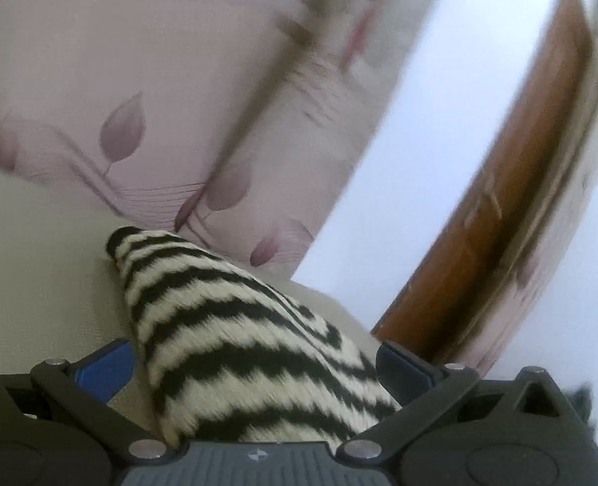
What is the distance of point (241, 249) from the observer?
572mm

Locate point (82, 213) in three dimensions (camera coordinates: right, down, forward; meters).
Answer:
(-0.240, -0.035, 0.357)

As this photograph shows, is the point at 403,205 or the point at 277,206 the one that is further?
the point at 403,205

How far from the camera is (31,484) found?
0.038 metres

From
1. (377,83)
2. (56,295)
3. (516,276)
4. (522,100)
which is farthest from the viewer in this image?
(516,276)

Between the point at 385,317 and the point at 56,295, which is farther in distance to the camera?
the point at 385,317

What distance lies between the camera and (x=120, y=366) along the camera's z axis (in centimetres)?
11.0

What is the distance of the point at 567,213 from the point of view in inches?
46.12

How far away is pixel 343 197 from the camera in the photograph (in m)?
0.672

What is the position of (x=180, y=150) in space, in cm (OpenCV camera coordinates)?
(-15.2, -12.2, 45.0)

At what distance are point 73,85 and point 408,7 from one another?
0.525m

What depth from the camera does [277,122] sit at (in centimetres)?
45.3

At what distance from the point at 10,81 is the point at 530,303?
169.8 centimetres

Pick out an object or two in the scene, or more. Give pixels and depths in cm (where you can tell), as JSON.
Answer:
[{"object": "black-and-cream striped knit garment", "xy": [232, 346]}, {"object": "brown wooden door", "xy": [522, 203], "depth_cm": 121.7}]

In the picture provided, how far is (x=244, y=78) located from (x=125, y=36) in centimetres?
16.5

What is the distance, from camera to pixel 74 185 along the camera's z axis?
38.9 cm

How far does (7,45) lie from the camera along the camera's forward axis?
0.801 feet

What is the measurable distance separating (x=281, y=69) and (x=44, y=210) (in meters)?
0.349
